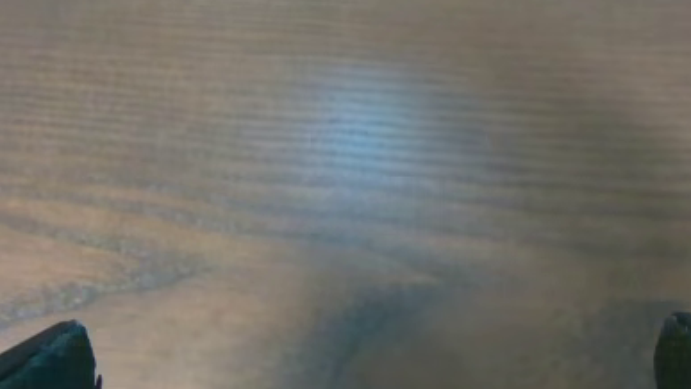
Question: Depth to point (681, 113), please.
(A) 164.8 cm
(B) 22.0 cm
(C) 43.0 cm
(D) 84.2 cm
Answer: (B)

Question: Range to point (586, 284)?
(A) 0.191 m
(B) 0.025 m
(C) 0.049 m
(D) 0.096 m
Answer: (A)

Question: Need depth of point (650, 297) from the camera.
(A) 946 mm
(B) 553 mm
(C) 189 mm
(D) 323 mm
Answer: (C)

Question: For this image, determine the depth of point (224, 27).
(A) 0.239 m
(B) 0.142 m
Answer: (A)

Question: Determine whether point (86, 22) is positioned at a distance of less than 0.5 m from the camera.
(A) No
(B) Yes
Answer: (B)

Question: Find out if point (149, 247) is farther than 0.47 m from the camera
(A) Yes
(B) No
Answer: (B)

